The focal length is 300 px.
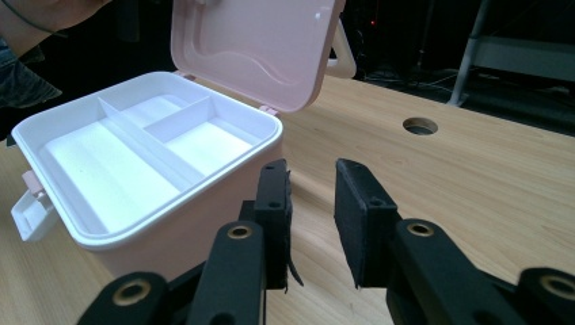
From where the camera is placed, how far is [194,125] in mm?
287

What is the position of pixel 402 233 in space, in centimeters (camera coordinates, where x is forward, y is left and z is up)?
(6.7, -2.6, -1.6)

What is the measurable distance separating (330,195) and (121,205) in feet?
0.72

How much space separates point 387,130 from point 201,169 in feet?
1.00

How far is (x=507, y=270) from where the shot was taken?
0.858 feet

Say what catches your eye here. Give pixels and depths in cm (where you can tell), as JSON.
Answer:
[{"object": "box", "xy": [205, 224], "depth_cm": 20.2}, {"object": "handle", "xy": [342, 56]}]

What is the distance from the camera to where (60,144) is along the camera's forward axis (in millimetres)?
285

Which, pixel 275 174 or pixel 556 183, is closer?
pixel 275 174

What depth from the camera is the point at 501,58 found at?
1.43 metres

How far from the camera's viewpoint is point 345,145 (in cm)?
42.3

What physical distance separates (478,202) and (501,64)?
1.50 metres

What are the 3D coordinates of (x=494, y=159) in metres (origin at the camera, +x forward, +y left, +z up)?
(0.375, -0.266, 0.004)

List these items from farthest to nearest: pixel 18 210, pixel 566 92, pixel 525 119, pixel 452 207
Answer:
pixel 566 92
pixel 525 119
pixel 452 207
pixel 18 210

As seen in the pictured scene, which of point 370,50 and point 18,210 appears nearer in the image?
point 18,210

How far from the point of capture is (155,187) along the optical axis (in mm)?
227

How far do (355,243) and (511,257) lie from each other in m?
0.28

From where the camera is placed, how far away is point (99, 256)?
0.16m

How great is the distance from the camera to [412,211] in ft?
1.05
